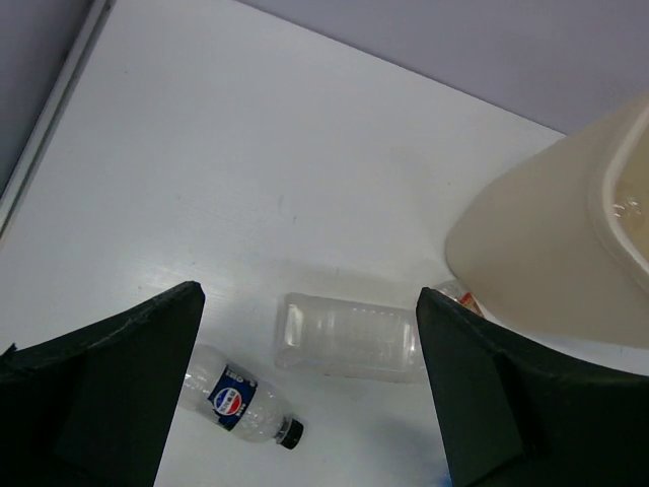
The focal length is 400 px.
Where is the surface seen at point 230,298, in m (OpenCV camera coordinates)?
(-0.111, 0.061, 0.470)

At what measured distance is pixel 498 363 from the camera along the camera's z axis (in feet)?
0.267

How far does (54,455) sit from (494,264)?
0.429m

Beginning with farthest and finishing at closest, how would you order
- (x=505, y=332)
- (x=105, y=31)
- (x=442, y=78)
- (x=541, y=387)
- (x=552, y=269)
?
(x=442, y=78), (x=105, y=31), (x=552, y=269), (x=505, y=332), (x=541, y=387)

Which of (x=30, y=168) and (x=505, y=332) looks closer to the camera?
(x=505, y=332)

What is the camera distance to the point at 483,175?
57.0 centimetres

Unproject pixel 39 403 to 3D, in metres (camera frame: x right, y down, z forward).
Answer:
(-0.047, 0.026, 0.065)

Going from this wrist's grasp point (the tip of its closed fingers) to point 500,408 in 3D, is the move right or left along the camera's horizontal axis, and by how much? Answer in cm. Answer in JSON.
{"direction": "right", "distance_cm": 4.2}

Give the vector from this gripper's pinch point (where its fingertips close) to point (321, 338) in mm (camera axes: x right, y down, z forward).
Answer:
(3, 77, 260)

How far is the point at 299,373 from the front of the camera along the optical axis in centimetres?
47.4

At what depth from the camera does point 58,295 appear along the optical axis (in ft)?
1.418

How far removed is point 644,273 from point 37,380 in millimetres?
347

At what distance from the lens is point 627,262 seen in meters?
0.283

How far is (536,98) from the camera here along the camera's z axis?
22.05 inches

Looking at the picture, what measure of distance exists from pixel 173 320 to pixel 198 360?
0.326 meters

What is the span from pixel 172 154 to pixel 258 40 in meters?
0.196

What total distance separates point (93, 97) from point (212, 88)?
0.458ft

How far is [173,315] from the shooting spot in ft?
0.405

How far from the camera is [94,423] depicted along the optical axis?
0.268 feet

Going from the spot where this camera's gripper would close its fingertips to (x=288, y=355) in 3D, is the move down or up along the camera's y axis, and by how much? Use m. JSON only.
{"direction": "down", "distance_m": 0.093}

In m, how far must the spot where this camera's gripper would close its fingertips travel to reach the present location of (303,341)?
0.268

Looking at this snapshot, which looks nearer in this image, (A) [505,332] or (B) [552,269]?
(A) [505,332]

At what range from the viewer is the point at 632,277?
290mm

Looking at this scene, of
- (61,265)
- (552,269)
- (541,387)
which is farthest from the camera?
(61,265)

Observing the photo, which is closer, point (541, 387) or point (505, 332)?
point (541, 387)

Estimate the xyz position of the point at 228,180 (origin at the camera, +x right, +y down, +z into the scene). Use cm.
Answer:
(-11.8, -8.3, 49.1)

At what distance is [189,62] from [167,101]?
0.061 metres
